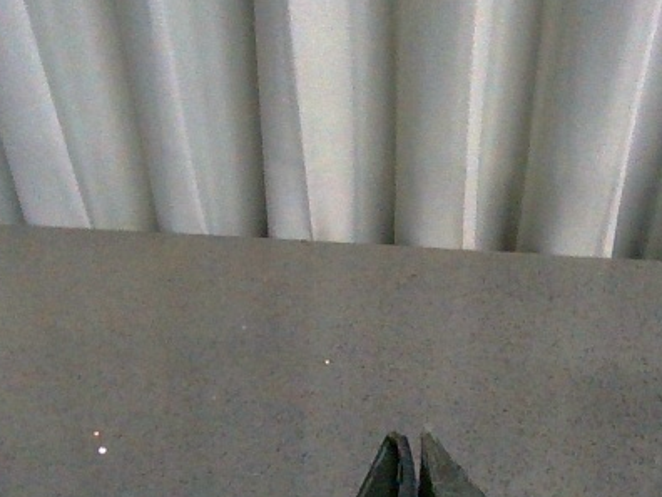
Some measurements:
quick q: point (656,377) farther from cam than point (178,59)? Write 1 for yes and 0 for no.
0
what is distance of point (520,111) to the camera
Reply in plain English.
It's roughly 0.640 m from the lens.
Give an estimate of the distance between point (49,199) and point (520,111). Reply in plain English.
0.494 m or so.
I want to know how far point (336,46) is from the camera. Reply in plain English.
0.612 m from the camera.
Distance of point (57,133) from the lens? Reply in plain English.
I'd say 0.685 m.
